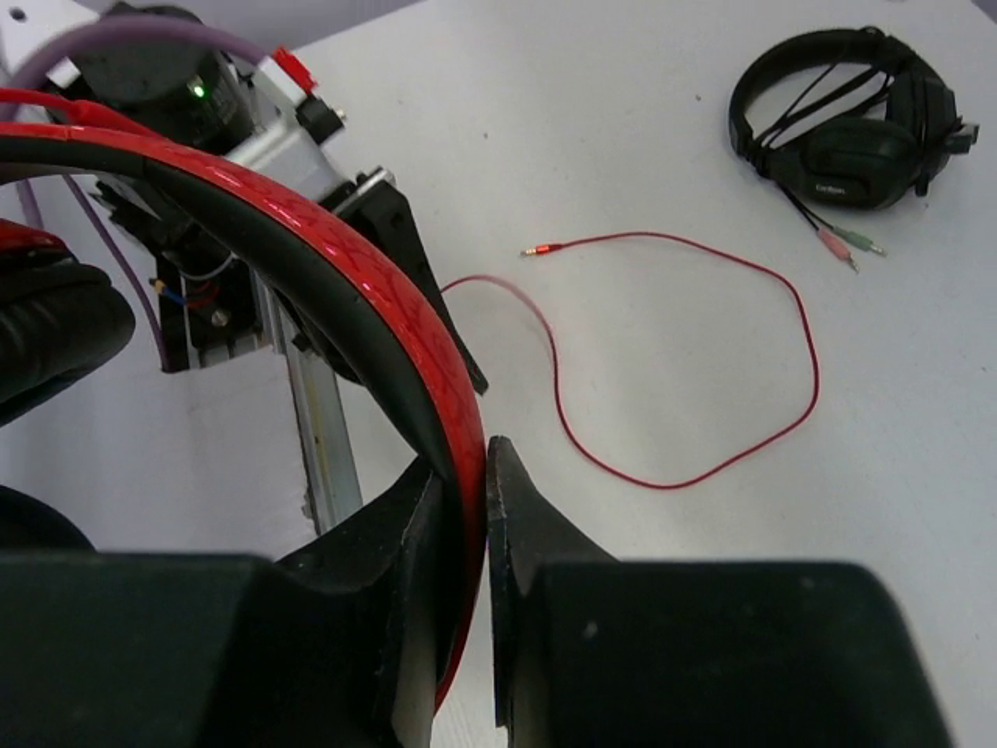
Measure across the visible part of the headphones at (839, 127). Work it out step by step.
True size ≈ 15.8 cm
Edge pixels: (783, 186), (913, 52)
Size in pixels = √((913 − 783)² + (186 − 52)²) = 187 px
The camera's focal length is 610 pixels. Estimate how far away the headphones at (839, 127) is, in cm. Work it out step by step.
Depth = focal length × true size / size in pixels = 610 × 15.8 / 187 = 51.5 cm
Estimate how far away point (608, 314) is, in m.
0.527
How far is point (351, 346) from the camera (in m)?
0.110
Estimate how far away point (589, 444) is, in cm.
48.3
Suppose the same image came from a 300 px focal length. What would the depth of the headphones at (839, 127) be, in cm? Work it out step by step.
Depth = focal length × true size / size in pixels = 300 × 15.8 / 187 = 25.3 cm
